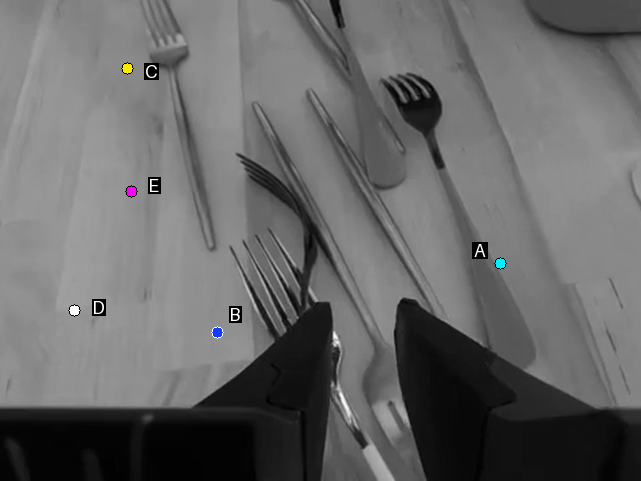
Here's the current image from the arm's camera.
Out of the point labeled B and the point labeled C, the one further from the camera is the point labeled C.
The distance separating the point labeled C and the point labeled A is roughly 25 cm.
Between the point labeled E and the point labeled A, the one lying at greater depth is the point labeled E.
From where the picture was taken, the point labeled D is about 20 cm away.
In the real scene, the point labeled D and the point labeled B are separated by 7 cm, point to point.
